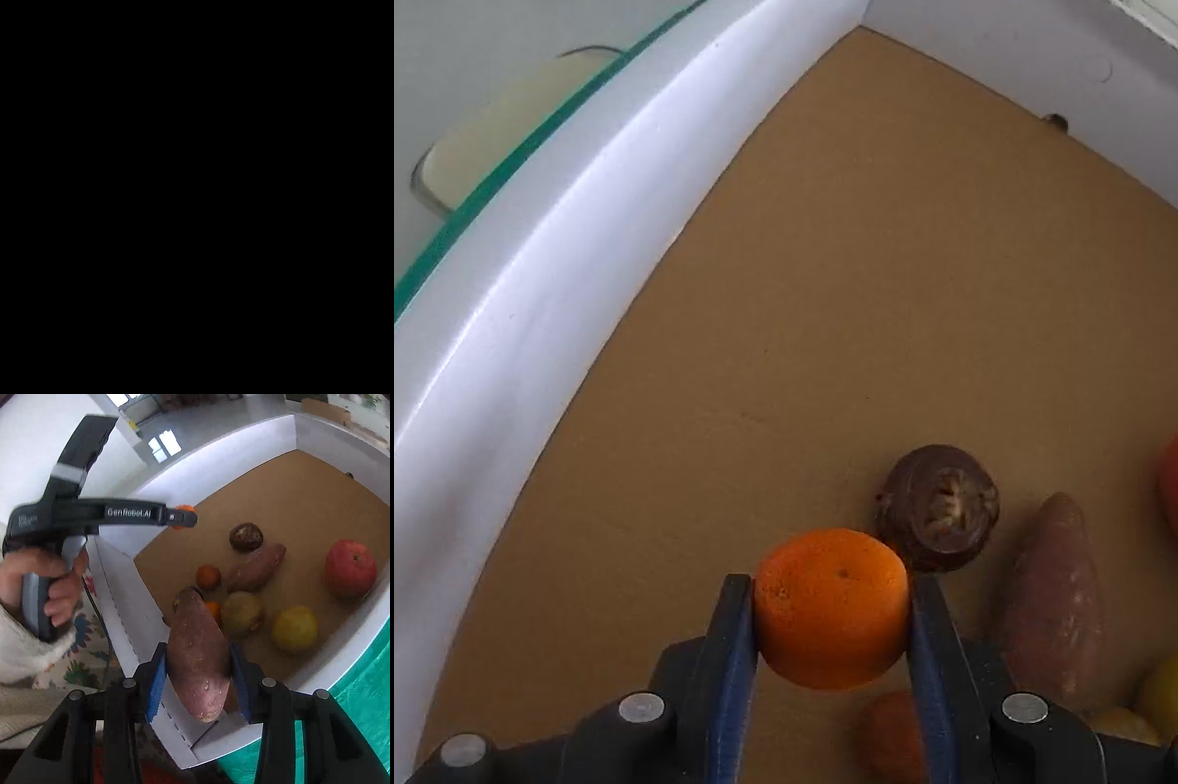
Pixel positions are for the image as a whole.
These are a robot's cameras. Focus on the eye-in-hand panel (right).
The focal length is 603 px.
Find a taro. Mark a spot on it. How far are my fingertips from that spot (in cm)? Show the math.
Where the fingertips would meet: at (825, 596), depth ≈ 13.1 cm
Taro: at (935, 508), depth ≈ 18.4 cm
Ahead = object depth - fingertip depth = 18.4 - 13.1 = 5.3 cm
Right of the fingertips ≈ 3.4 cm
Down from the fingertips ≈ -1.3 cm
Distance = √(ahead² + right² + down²) = √(5.3² + 3.4² + (-1.3)²) = 6.4 cm
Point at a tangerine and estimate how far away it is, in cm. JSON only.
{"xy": [829, 610], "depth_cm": 10.4}
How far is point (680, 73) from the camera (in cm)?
12.8
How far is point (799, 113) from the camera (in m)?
0.27
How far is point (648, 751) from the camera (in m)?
0.07
